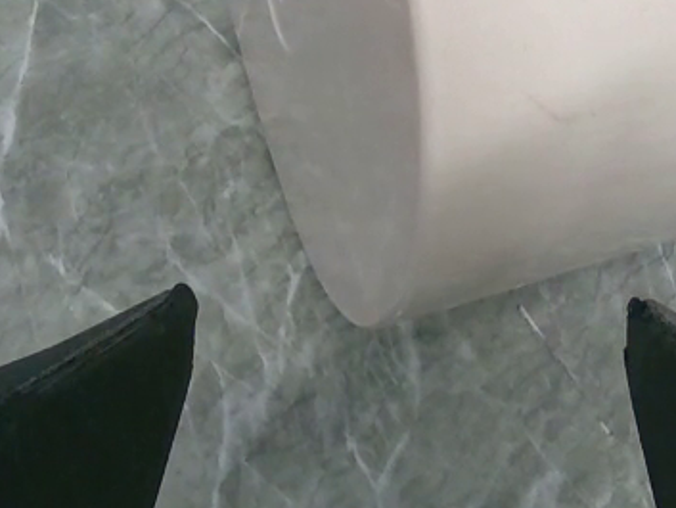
Operator: Is point (600,485) set back farther from the camera than point (355,183)?
Robot: yep
Operator: What's the distance to point (489,138) from the camera position in cm?
Robot: Its depth is about 15.5 cm.
Operator: How far back from the lens is point (209,361) in cm?
Robot: The camera is 34.6 cm from point (209,361).
Operator: What's the depth to point (20,288) in cm?
Robot: It's 34.1 cm away.
